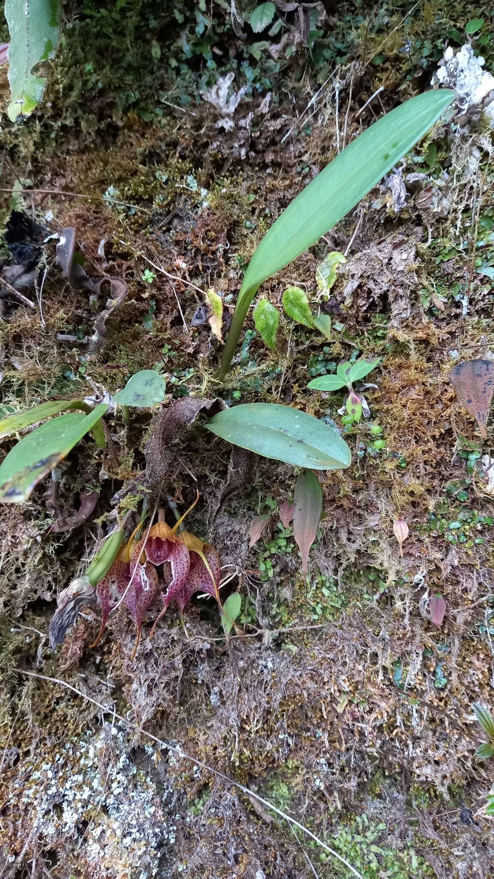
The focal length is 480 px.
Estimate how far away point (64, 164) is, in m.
0.30
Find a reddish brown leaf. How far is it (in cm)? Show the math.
Location: (307, 513)
Opposite edges: (303, 574), (308, 470)
Span in pixels = sqrt((308 - 303)**2 + (574 - 470)**2) = 104 px
Actual span ~ 5.8 cm
Distance = focal length * actual span / span in pixels = 480 * 5.8 / 104 = 26.8 cm
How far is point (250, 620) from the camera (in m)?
0.30
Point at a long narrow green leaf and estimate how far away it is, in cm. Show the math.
Location: (335, 194)
Opposite edges: (219, 376), (443, 89)
Span in pixels = sqrt((443 - 219)**2 + (376 - 89)**2) = 364 px
Actual span ~ 16.0 cm
Distance = focal length * actual span / span in pixels = 480 * 16.0 / 364 = 21.1 cm
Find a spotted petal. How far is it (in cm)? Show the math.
Location: (140, 594)
Opposite edges: (133, 658), (146, 562)
Span in pixels = sqrt((146 - 133)**2 + (658 - 562)**2) = 97 px
Actual span ~ 5.4 cm
Distance = focal length * actual span / span in pixels = 480 * 5.4 / 97 = 26.7 cm
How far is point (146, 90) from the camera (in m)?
0.30
